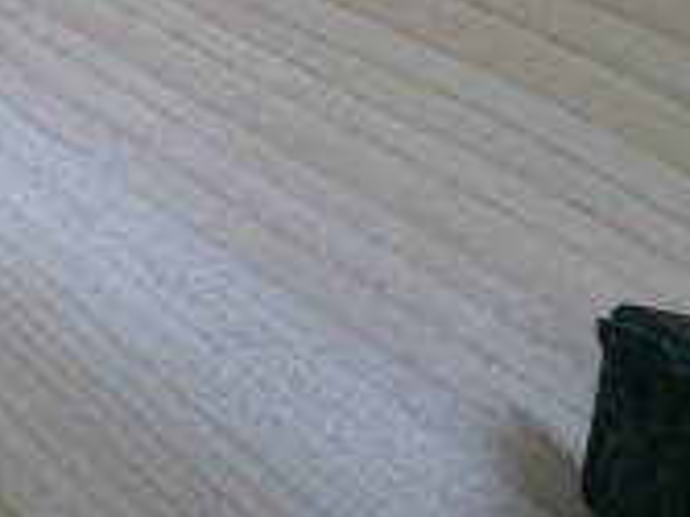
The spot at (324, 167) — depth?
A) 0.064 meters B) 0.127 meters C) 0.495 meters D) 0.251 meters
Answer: B
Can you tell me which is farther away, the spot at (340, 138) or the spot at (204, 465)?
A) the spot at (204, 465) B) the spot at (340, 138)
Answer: B
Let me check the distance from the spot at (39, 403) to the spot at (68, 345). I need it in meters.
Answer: 0.008 meters
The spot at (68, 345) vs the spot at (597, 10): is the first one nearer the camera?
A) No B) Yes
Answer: B
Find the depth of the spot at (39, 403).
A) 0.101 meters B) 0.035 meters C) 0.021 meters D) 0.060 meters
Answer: A
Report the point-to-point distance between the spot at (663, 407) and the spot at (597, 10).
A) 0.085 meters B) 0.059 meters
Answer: A
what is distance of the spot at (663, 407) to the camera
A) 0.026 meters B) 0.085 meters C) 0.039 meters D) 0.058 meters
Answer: B
